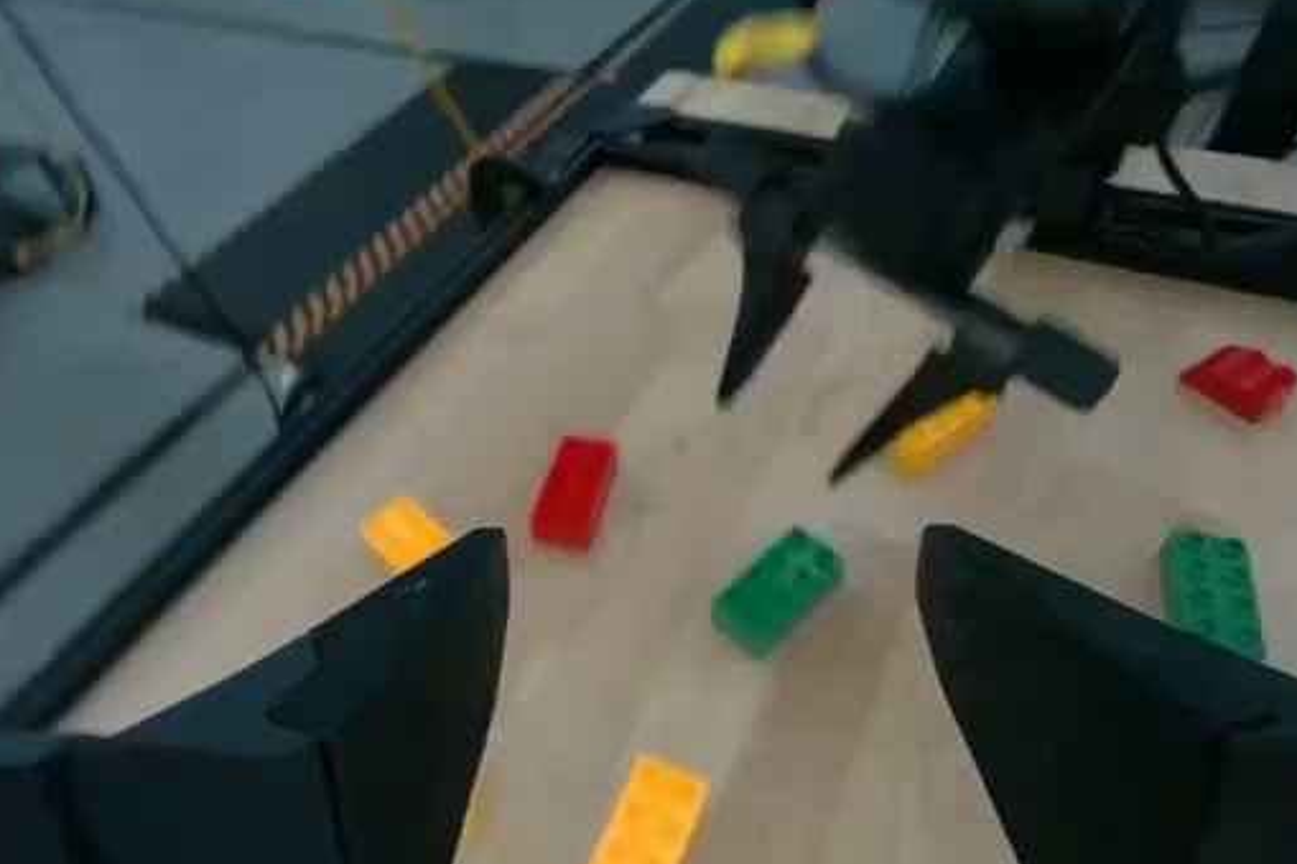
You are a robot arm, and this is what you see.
Operator: If the green block near (773, 595) stays put, which way does the red block near (569, 505) go to reach it, right or left?
Robot: Right
Operator: Would the green block near (773, 595) be too wide to fit between fingers spread 2.3 in apart? Answer yes or no.
Robot: No
